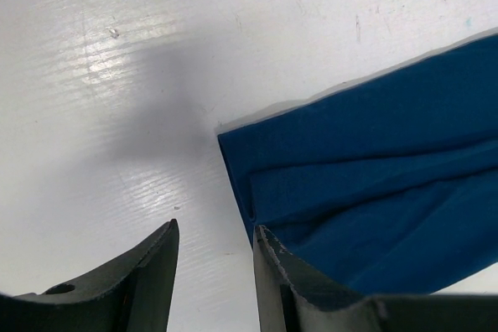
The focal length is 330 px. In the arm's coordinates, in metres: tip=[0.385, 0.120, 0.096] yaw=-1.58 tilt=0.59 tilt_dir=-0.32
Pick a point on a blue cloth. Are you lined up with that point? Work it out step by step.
Blue cloth: pixel (374, 178)
Going straight down, the gripper lands at: (196, 179)
Error right in the picture ~ 0.134 m
Error up in the picture ~ -0.004 m
Picture right, in the arm's axes = (cos(yaw), sin(yaw)) = (cos(-1.58), sin(-1.58)) = (-0.009, -1.000)
Picture up, in the arm's axes = (-sin(yaw), cos(yaw)) = (1.000, -0.009)
Move = error right * picture right + error up * picture up = 0.134 * (-0.009, -1.000) + (-0.004) * (1.000, -0.009) = (-0.005, -0.134) m
New position = tip + move = (0.385, 0.120) + (-0.005, -0.134) = (0.380, -0.014) m
Distance to move = sqrt((-0.005)**2 + (-0.134)**2) = 0.134 m
Lined up (within 0.02 m)? 0.134 >= 0.02, so no
